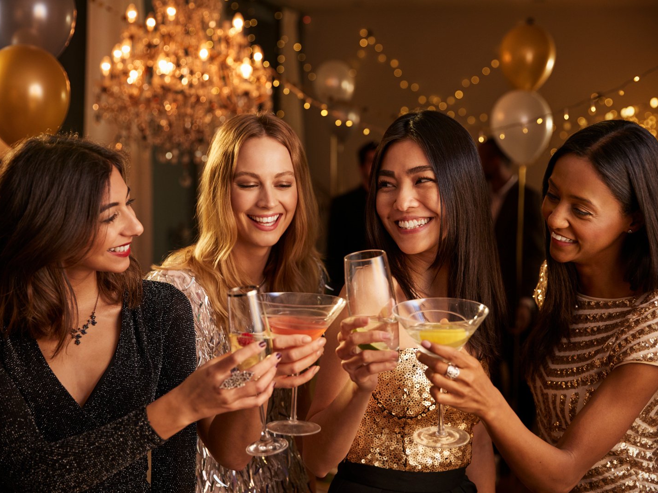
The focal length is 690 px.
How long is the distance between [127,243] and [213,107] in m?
4.01

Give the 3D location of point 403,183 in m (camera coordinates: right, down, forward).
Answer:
(0.22, -0.18, 2.04)

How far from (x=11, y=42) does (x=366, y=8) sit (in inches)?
269

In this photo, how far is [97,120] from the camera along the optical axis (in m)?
5.24

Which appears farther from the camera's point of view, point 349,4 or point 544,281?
point 349,4

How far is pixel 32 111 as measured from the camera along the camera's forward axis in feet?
11.7

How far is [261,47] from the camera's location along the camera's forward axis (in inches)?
364

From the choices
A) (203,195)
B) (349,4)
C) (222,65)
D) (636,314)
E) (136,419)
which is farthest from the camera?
(349,4)

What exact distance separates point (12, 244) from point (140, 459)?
2.16 feet

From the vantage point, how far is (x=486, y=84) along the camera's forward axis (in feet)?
31.0

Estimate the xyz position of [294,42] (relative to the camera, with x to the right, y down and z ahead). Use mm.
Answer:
(-486, -2848, 9672)

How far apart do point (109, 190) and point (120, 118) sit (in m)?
4.17

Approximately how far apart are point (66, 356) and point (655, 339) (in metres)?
1.55

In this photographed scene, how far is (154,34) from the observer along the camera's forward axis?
540 centimetres

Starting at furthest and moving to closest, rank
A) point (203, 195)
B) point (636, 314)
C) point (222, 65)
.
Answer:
point (222, 65), point (203, 195), point (636, 314)

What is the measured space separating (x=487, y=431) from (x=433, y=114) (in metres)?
0.94

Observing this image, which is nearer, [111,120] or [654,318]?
[654,318]

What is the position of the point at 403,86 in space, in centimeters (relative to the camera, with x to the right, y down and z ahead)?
(104, -225, 976)

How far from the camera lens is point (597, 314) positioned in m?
2.03

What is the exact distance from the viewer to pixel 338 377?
193cm

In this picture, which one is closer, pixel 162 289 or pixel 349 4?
pixel 162 289

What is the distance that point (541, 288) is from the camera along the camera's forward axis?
2232 millimetres

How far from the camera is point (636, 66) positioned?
29.7ft
